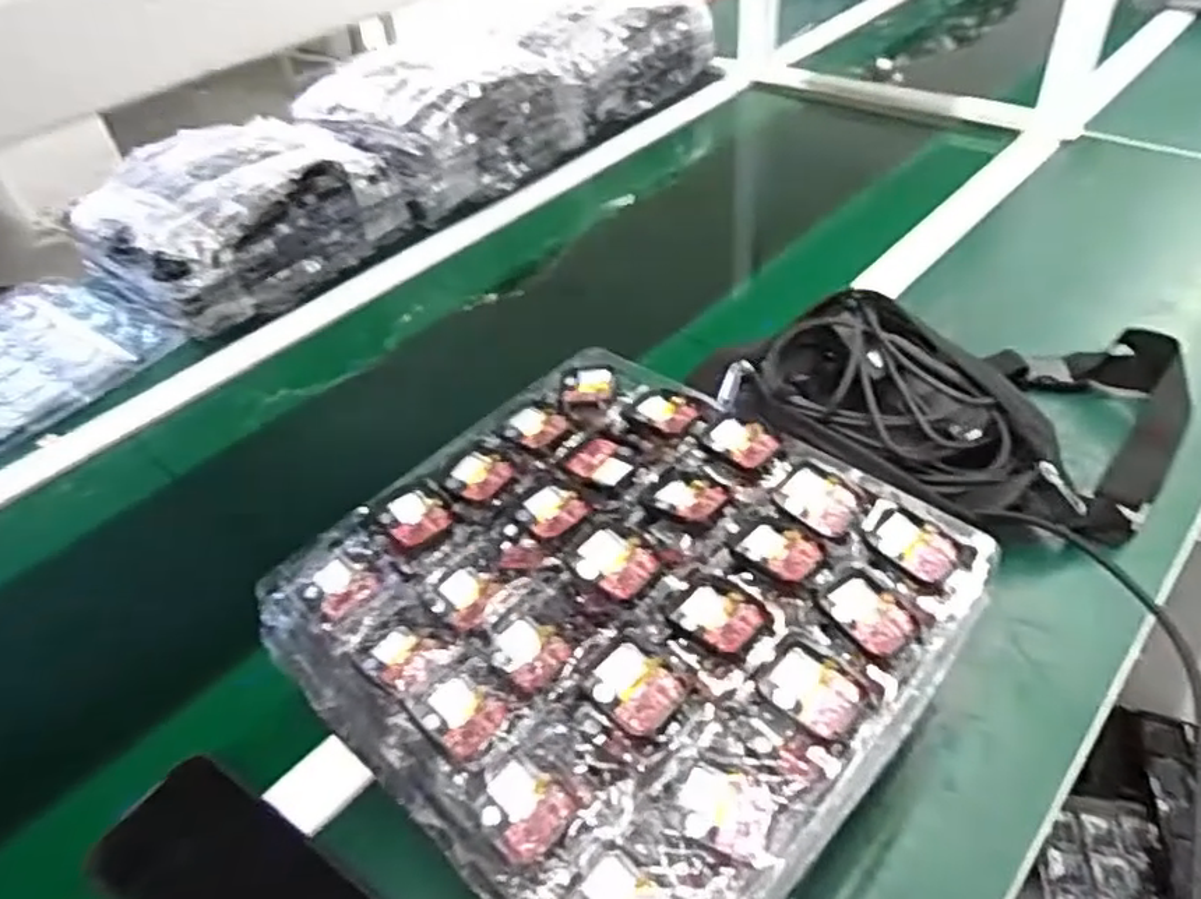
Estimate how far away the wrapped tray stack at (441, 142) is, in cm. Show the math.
Endpoints: (292, 105), (588, 136)
Physical span ≈ 38.1 cm
Apparent span = √((588 − 292)² + (136 − 105)²) = 298 px
Focal length ≈ 820 px
Depth = focal length × physical span / apparent span = 820 × 38.1 / 298 = 104.8 cm
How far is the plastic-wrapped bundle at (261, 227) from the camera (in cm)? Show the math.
Endpoints: (134, 302), (373, 153)
Physical span ≈ 31.4 cm
Apparent span = √((373 − 134)² + (302 − 153)²) = 282 px
Depth = focal length × physical span / apparent span = 820 × 31.4 / 282 = 91.3 cm
